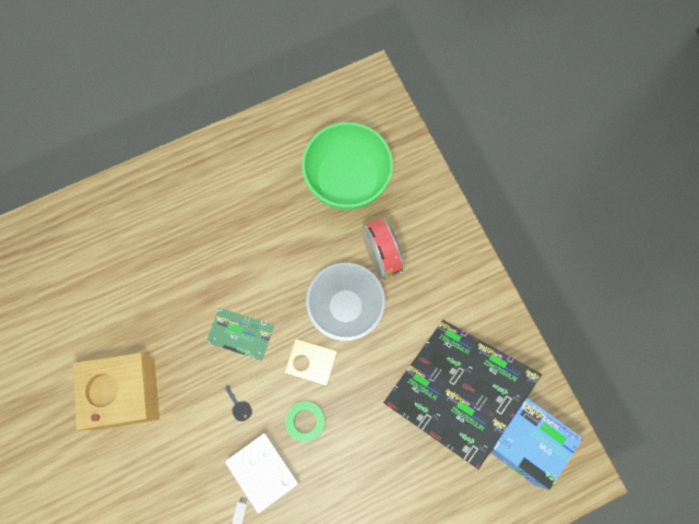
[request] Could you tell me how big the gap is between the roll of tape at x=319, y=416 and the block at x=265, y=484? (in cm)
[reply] 2.5
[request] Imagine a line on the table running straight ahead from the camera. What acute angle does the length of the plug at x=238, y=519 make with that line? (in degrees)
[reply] 14
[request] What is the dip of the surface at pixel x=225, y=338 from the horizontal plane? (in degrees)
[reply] 0
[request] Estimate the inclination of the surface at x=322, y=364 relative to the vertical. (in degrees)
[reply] 90
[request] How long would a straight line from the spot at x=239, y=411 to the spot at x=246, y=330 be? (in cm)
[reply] 11.4
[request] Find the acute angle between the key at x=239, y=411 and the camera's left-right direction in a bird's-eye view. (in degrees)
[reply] 57
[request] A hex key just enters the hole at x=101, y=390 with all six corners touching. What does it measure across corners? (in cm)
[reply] 4.4
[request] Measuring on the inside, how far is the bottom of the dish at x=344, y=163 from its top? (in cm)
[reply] 4.6
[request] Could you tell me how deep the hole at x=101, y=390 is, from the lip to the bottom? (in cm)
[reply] 1.5
